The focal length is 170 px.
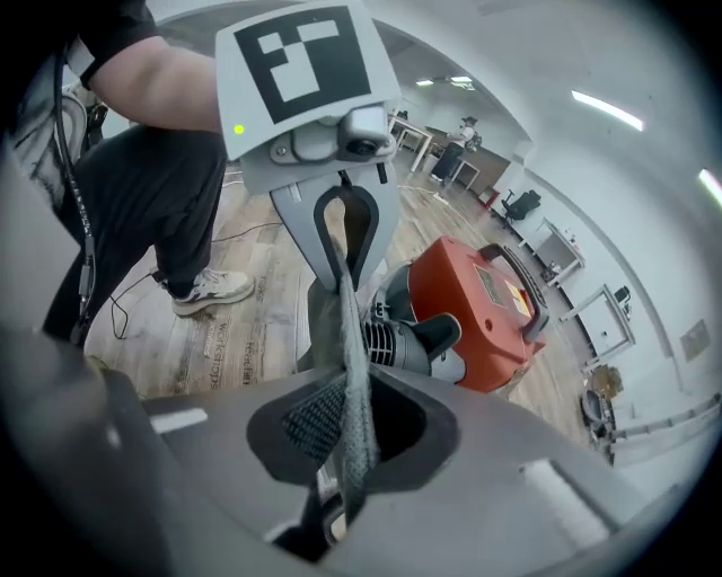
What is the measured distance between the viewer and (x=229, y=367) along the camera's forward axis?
375 mm

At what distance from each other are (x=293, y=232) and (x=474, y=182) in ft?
20.837

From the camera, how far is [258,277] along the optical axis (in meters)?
0.579

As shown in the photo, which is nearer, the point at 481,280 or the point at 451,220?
the point at 481,280

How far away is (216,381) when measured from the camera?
13.34 inches

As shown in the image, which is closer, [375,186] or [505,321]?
[375,186]

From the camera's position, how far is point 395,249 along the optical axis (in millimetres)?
970

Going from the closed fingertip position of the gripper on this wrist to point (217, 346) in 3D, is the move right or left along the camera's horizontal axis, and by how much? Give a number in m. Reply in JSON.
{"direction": "left", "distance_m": 0.416}

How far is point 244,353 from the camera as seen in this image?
41.5cm

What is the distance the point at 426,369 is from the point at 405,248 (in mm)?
940

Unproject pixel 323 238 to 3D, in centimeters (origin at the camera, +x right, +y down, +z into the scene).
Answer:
(-2.7, -3.0, 11.4)

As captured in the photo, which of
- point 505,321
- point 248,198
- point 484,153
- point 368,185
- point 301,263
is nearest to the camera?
point 368,185

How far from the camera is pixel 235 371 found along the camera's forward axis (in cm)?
37.7

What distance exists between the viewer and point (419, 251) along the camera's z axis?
105.0 centimetres

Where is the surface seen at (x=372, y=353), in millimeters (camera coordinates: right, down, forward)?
(9, 61, 139)

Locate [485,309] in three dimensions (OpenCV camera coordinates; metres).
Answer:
(0.126, 0.029, 0.151)

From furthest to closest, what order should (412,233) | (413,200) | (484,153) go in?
(484,153) > (413,200) > (412,233)

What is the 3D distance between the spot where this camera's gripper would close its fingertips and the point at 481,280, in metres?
0.182

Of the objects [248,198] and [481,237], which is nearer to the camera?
[248,198]

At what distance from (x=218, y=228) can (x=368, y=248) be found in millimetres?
893

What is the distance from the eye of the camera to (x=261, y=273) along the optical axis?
1.949 feet

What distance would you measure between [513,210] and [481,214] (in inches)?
56.17

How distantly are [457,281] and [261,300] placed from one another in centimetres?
58.0

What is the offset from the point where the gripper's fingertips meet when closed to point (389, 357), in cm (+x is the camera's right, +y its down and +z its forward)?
(3.1, 1.2, 3.1)

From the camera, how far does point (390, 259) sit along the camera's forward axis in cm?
89.5

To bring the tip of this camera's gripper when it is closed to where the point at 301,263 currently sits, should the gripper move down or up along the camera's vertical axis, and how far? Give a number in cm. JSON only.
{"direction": "up", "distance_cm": 13.0}

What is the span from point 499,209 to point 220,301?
555.1cm
